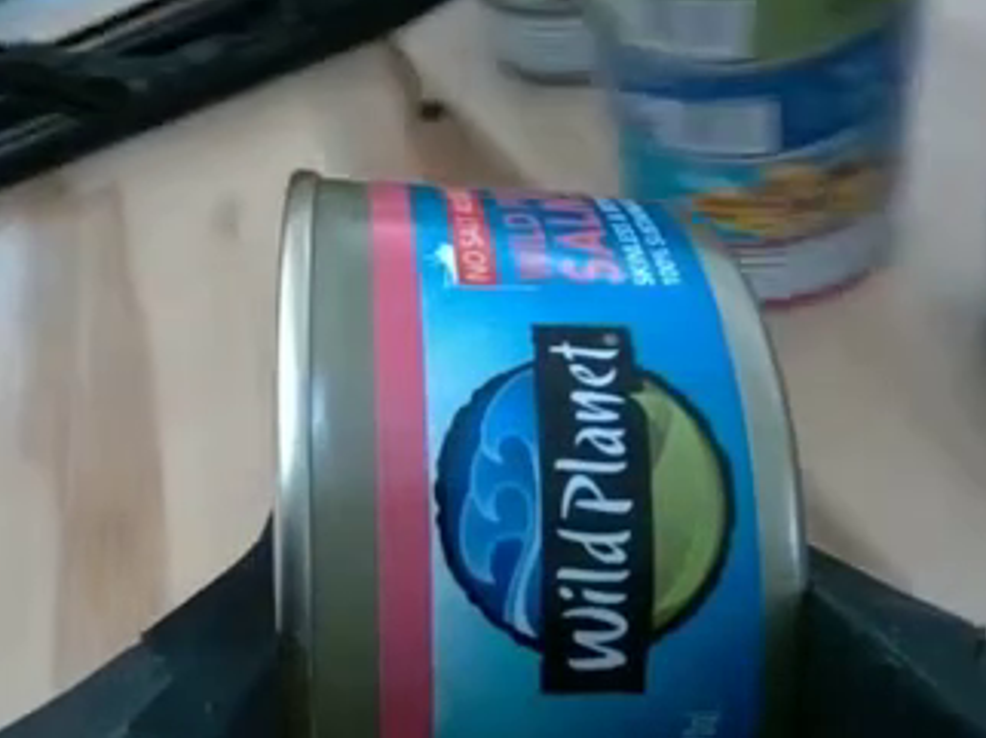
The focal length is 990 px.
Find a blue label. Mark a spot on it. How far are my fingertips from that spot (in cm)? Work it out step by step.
Where the fingertips would meet: pixel (538, 561), depth ≈ 10.9 cm
Blue label: pixel (595, 595), depth ≈ 8.0 cm
Forward = object depth − fingertip depth = 8.0 − 10.9 = -2.9 cm
Right of the fingertips ≈ 0.2 cm
Down from the fingertips ≈ -0.2 cm
Total distance = √(forward² + right² + down²) = √((-2.9)² + 0.2² + (-0.2)²) = 2.9 cm
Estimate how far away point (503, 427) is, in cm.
8.3
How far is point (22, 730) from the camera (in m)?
0.062
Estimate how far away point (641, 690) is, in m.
0.081
